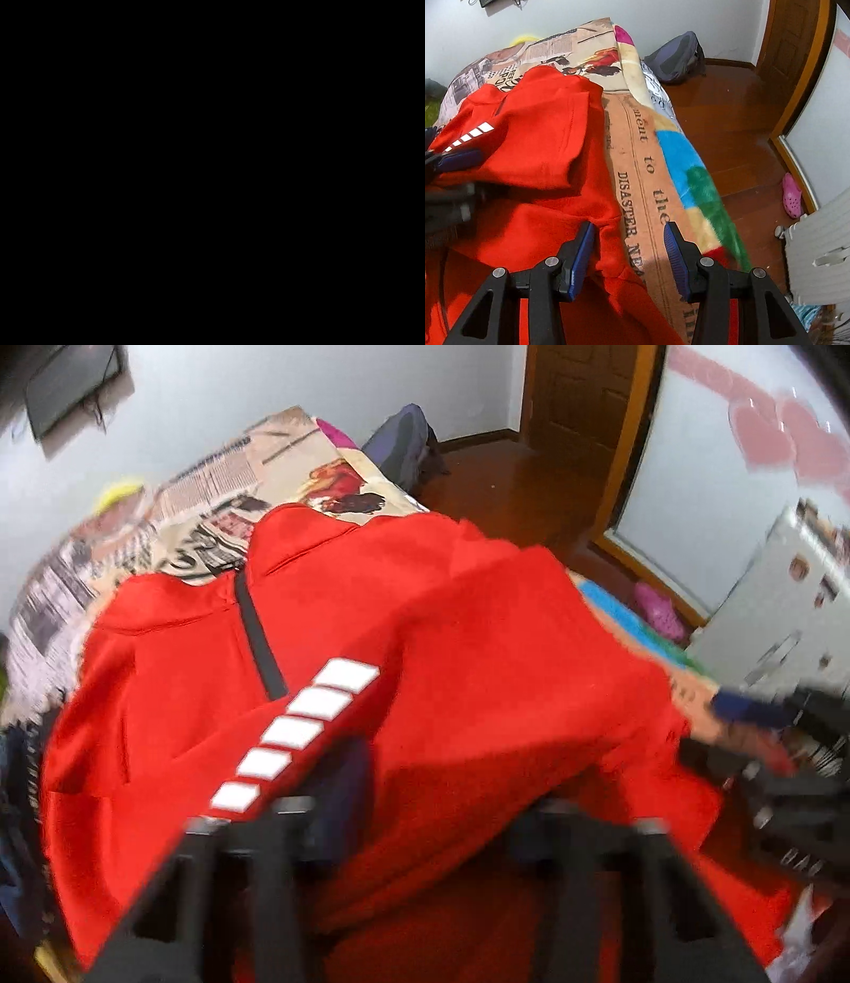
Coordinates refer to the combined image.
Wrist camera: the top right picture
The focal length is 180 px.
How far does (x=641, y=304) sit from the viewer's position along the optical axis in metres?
0.088

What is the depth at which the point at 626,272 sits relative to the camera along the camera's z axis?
10.2 centimetres

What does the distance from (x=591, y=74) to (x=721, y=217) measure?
0.396 meters

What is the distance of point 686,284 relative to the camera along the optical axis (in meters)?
0.064

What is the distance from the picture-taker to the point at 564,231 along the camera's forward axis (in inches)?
4.42

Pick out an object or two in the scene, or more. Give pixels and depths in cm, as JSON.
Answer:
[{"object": "printed blanket", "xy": [632, 170], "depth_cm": 18.0}, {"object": "backpack", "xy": [674, 56], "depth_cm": 105.6}, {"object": "red jacket", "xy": [537, 151], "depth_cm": 13.7}]

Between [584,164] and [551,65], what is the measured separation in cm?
49.0

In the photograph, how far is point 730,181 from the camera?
79.5cm

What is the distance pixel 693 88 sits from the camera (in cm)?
119.5

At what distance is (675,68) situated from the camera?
1.101 meters

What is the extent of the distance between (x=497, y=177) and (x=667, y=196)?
0.151 m

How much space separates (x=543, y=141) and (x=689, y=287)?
0.498 feet

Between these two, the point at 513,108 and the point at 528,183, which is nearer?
the point at 528,183

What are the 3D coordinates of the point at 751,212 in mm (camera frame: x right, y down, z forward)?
(523, 176, 706)

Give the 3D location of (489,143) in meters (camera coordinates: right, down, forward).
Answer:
(-0.144, -0.031, 0.134)

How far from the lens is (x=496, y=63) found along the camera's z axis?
444 millimetres

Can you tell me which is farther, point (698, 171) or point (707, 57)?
point (707, 57)

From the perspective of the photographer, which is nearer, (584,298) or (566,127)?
(584,298)
